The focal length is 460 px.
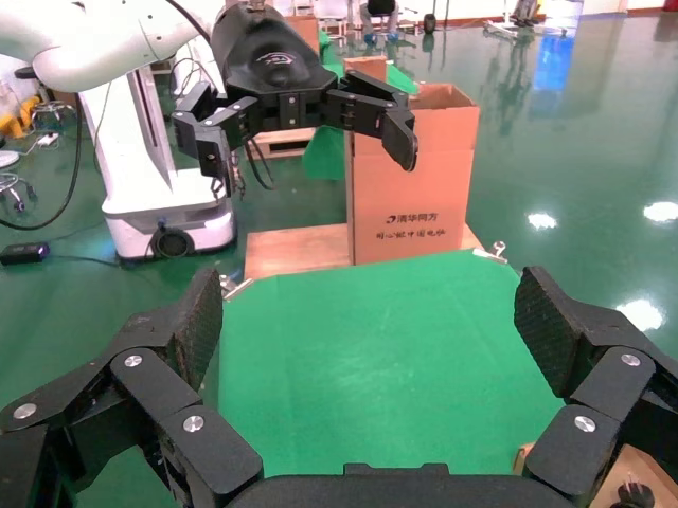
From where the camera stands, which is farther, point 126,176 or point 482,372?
point 126,176

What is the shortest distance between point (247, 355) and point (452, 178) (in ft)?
3.246

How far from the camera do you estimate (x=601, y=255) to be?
1.881 meters

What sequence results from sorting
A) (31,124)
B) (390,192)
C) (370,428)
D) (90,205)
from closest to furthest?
(370,428), (390,192), (90,205), (31,124)

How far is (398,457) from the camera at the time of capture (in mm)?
599

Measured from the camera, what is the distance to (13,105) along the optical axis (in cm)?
403.3

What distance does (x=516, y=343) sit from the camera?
762 mm

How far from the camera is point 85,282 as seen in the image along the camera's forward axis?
2.082 meters

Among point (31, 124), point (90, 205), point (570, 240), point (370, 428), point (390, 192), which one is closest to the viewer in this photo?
point (370, 428)

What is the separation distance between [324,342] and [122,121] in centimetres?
156.1

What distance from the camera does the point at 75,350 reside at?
5.680 ft

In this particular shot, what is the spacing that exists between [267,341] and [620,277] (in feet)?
5.090

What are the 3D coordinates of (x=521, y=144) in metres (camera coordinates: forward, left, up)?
(2.829, -1.122, 0.674)

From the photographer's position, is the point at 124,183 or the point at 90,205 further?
the point at 90,205

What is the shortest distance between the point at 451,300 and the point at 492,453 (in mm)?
315

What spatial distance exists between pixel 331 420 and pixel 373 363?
124 millimetres

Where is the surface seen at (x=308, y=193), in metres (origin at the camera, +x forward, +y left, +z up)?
(2.591, 0.168, 0.340)

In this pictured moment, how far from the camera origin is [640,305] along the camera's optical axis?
1637mm

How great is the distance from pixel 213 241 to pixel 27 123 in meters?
3.156

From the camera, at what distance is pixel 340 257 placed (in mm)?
1969

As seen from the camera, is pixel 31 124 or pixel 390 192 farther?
pixel 31 124

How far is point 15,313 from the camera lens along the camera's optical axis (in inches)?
75.76

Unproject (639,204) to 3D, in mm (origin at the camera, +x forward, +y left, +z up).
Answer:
(2194, -1442, 237)
